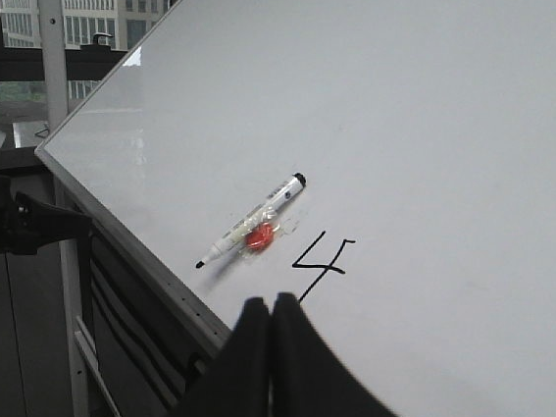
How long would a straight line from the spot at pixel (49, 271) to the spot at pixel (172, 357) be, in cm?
74.6 centimeters
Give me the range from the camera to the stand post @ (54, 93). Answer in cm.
94.1 centimeters
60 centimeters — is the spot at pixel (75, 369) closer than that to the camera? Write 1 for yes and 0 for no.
0
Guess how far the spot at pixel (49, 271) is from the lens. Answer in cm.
112.2 centimeters
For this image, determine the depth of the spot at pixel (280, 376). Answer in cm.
8.6 centimeters
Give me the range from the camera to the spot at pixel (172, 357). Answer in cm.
50.6 centimeters
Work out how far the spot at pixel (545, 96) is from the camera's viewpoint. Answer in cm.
36.6 centimeters
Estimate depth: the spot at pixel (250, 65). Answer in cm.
65.4 centimeters
